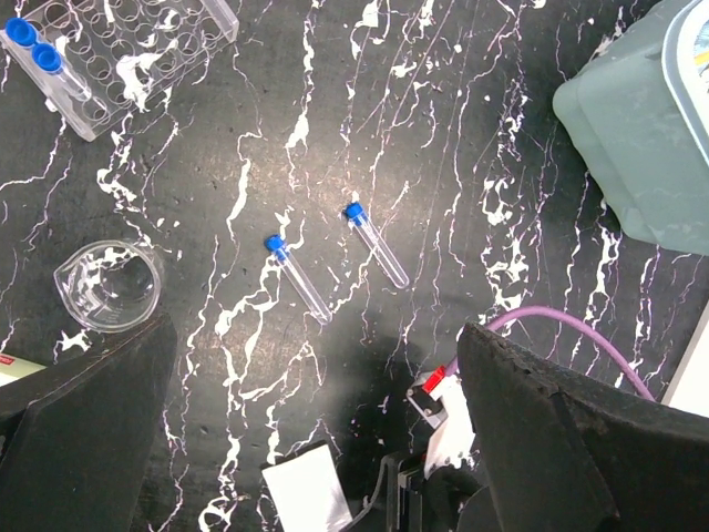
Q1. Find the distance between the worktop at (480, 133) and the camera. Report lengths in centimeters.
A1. 43 cm

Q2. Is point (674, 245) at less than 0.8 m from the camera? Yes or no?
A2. yes

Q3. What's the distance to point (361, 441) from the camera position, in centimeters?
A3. 43 cm

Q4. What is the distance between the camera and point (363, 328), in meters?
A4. 0.41 m

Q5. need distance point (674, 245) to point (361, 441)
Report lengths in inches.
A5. 13 in

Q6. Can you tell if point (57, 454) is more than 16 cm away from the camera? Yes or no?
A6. no

